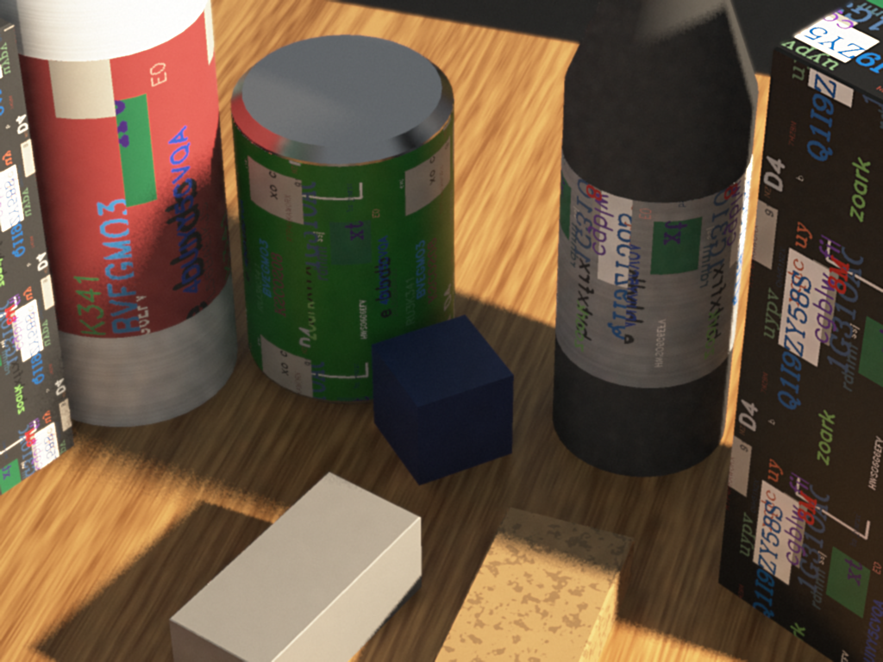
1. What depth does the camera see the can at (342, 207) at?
about 750 millimetres
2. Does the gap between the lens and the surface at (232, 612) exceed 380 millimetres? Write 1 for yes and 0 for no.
1
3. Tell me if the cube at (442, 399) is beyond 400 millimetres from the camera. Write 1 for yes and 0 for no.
1
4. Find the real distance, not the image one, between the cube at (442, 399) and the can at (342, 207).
about 71 millimetres
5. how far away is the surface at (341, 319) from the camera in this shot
about 780 millimetres
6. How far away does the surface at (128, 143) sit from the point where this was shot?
about 728 millimetres
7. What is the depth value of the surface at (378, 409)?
about 794 millimetres
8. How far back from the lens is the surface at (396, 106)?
about 757 millimetres
